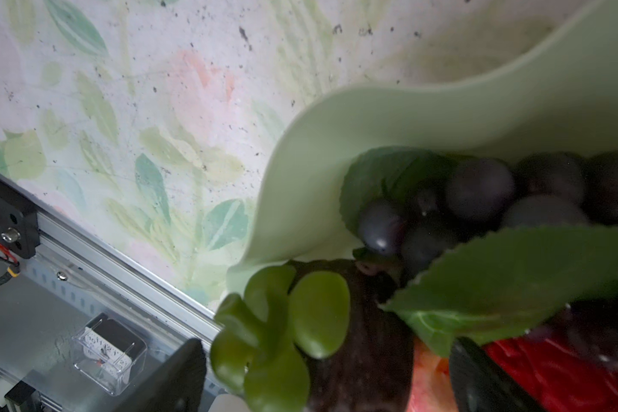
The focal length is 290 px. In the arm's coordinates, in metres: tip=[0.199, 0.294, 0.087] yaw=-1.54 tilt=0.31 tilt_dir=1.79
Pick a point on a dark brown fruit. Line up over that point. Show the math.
Dark brown fruit: pixel (360, 353)
Going straight down, the gripper lands at: (324, 355)
Offset right in the picture ≈ 0.012 m
Offset up in the picture ≈ 0.014 m
Picture right, in the arm's axes = (cos(yaw), sin(yaw)) = (cos(-1.54), sin(-1.54)) = (0.031, -1.000)
Picture up, in the arm's axes = (-sin(yaw), cos(yaw)) = (1.000, 0.031)
Move = offset right * picture right + offset up * picture up = 0.012 * (0.031, -1.000) + 0.014 * (1.000, 0.031) = (0.014, -0.012) m
Target = tip + move = (0.199, 0.294) + (0.014, -0.012) = (0.213, 0.282) m
Distance to move = sqrt(0.014^2 + (-0.012)^2) = 0.018 m
Lined up already (within 0.02 m)? 0.018 < 0.02, so yes
